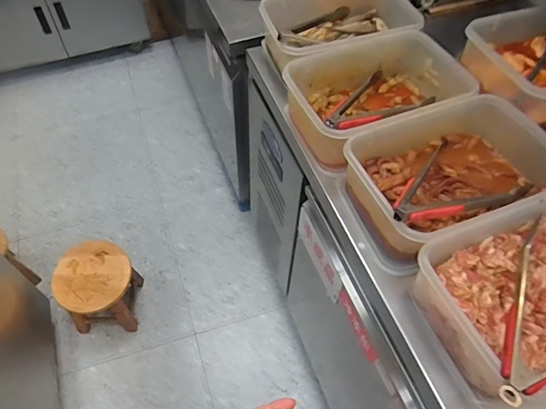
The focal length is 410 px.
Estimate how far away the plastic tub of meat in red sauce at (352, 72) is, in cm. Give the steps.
Edge pixels: (295, 127), (442, 47)
Physical size ≈ 31.9 cm
Size in the image = √((442 − 295)² + (127 − 47)²) = 167 px
Distance from the camera = focal length × physical size / size in the image = 410 × 31.9 / 167 = 78.3 cm
